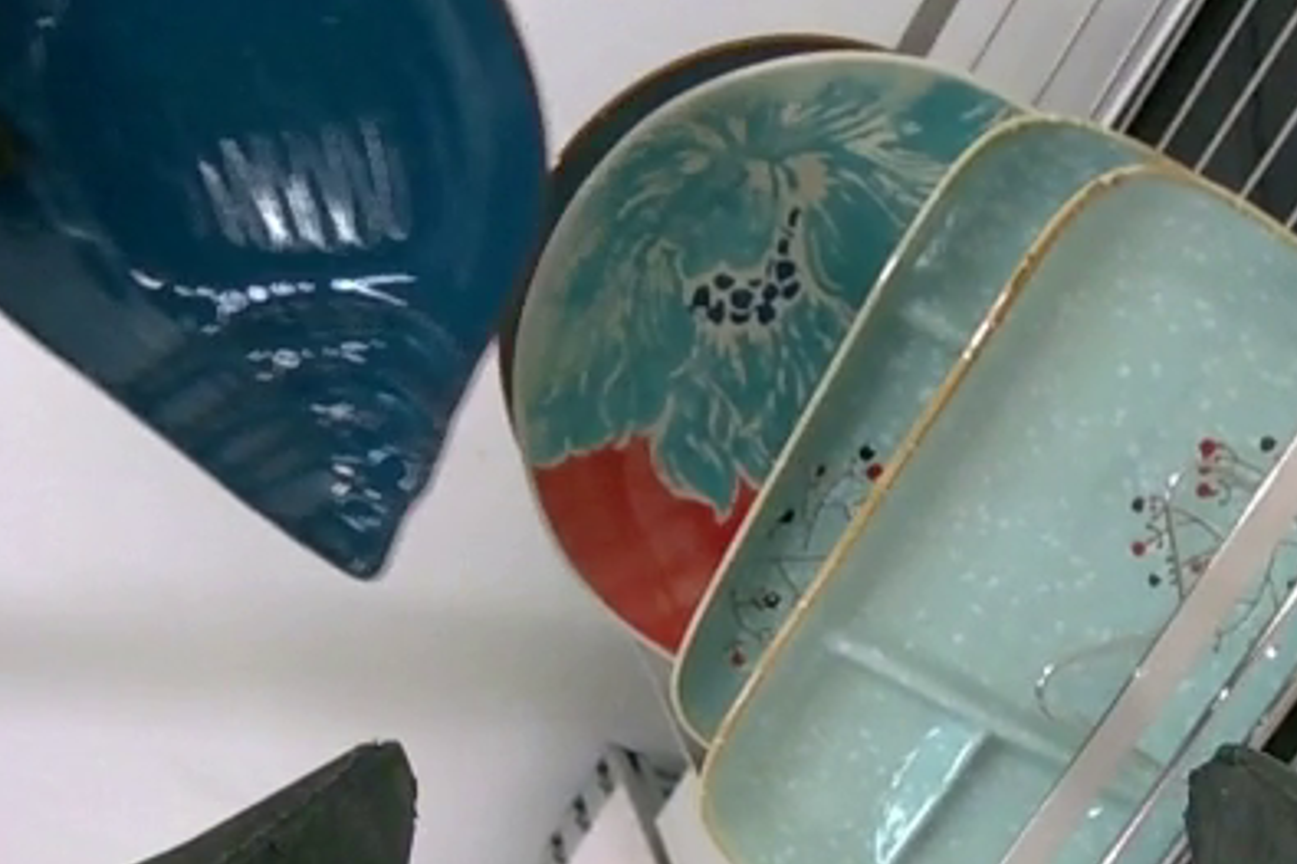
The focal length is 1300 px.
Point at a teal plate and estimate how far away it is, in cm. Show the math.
Position in the image: (993, 205)
Edge pixels: (681, 650), (1081, 125)
Size in the image = √((1081 − 681)² + (650 − 125)²) = 660 px
Actual size ≈ 18.4 cm
Depth = focal length × actual size ÷ size in the image = 1300 × 18.4 ÷ 660 = 36.2 cm
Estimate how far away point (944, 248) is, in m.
0.358
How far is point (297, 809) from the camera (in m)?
0.118
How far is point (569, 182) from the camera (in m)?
0.433
